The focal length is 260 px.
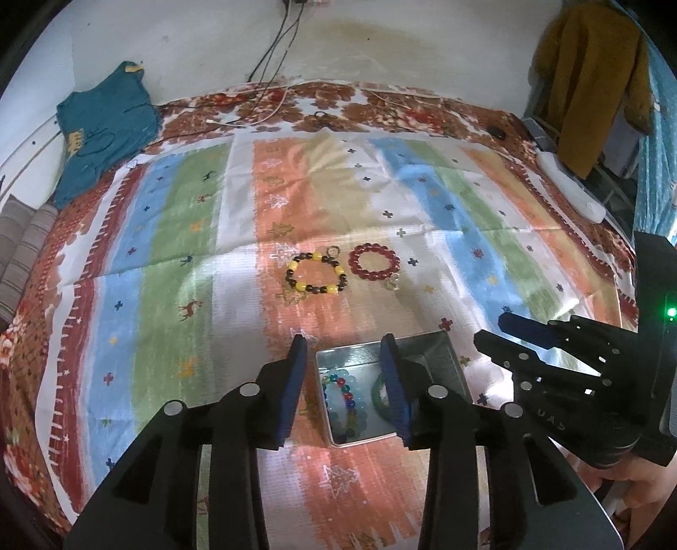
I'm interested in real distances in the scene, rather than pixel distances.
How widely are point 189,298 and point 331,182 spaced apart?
340mm

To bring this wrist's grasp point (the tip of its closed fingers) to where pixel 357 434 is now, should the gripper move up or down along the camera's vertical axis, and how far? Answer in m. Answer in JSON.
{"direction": "down", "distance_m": 0.130}

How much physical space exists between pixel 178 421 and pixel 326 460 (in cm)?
21.2

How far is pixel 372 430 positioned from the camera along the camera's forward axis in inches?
9.66

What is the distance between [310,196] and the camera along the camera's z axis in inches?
18.05

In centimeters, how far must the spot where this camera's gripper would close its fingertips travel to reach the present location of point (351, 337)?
18.6

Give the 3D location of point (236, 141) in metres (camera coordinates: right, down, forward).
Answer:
(-0.274, -0.353, 0.560)

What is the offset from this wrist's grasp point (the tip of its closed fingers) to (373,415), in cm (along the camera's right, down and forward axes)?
(3.4, 11.4, 12.5)

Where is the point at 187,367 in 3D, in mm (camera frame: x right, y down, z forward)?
(-180, 102, 250)

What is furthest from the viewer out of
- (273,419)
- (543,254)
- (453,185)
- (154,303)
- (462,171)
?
(462,171)

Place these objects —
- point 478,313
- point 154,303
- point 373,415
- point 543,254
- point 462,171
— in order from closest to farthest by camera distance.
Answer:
point 373,415 → point 154,303 → point 478,313 → point 543,254 → point 462,171

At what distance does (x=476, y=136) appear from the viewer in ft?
2.65

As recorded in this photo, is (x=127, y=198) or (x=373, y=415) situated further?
(x=127, y=198)

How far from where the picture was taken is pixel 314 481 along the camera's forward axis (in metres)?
0.20

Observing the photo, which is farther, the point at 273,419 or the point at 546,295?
the point at 546,295

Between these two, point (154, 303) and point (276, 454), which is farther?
point (154, 303)

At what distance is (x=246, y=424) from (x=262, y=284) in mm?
286

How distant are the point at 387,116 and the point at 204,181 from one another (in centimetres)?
64.2

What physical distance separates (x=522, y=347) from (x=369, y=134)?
71.2 cm

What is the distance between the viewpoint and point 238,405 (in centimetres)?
7.3

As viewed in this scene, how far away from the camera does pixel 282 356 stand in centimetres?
27.9

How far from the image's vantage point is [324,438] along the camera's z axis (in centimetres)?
23.3

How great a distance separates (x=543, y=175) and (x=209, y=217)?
117.1 centimetres

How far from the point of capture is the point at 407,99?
81.0 centimetres

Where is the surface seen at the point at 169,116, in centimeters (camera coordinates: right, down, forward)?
(-59.0, -55.2, 60.6)

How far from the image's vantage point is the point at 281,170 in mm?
497

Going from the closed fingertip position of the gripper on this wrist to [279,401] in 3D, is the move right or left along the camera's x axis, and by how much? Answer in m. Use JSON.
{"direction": "left", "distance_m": 0.021}
